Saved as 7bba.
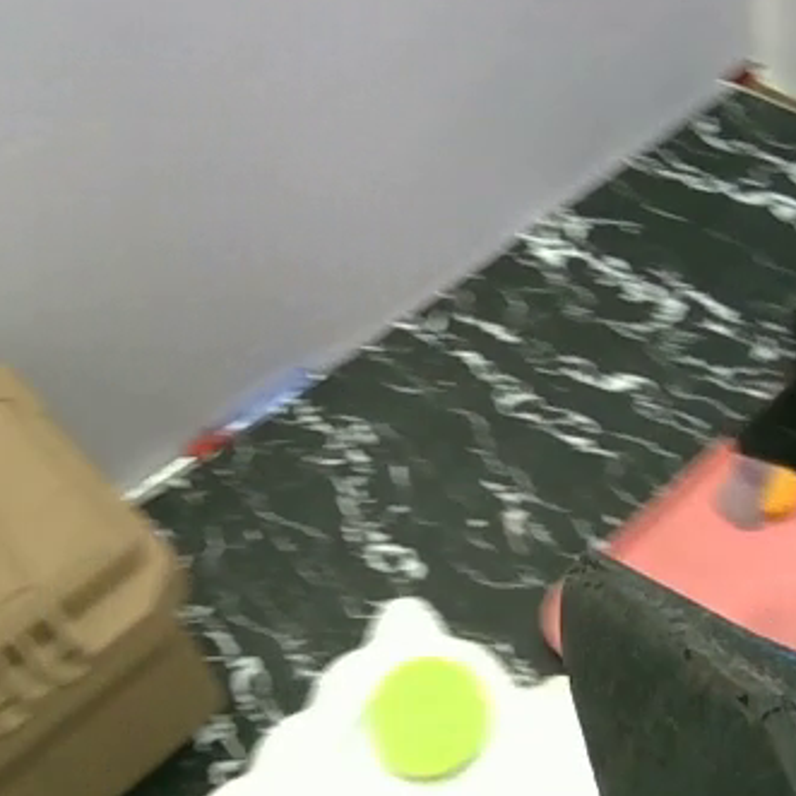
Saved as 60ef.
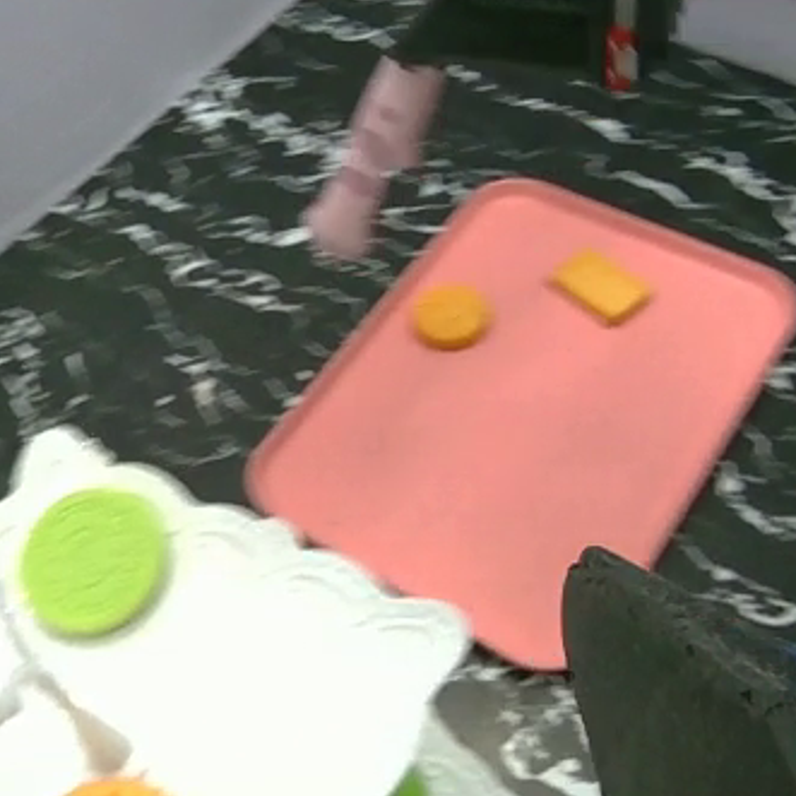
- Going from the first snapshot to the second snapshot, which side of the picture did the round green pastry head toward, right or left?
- Left.
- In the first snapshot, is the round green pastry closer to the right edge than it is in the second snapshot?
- Yes.
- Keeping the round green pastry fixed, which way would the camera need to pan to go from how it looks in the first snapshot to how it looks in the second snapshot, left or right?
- Right.
